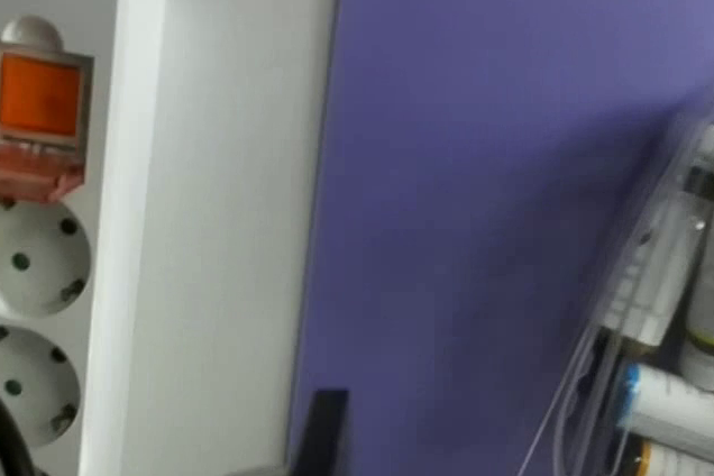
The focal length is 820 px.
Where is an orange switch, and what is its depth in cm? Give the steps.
Location: (39, 88)
Opposite edges: (35, 133), (43, 60)
Span in pixels = √((43 − 35)² + (133 − 60)²) = 73 px
Physical span ≈ 2.0 cm
Distance = focal length × physical span / span in pixels = 820 × 2.0 / 73 = 22.5 cm
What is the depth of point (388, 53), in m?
0.270
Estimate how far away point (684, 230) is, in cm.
26.3
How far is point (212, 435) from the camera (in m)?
0.299
